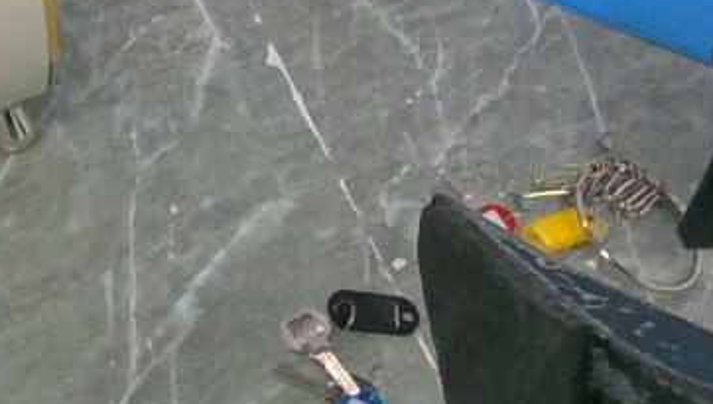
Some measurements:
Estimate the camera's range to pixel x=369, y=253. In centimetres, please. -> 48.6
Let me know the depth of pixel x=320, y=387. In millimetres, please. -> 435
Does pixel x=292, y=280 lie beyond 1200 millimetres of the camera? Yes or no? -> no
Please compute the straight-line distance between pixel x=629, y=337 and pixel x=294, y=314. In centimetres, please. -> 37.2
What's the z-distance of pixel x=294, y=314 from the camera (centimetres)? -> 45.5
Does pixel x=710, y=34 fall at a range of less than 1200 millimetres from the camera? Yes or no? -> yes
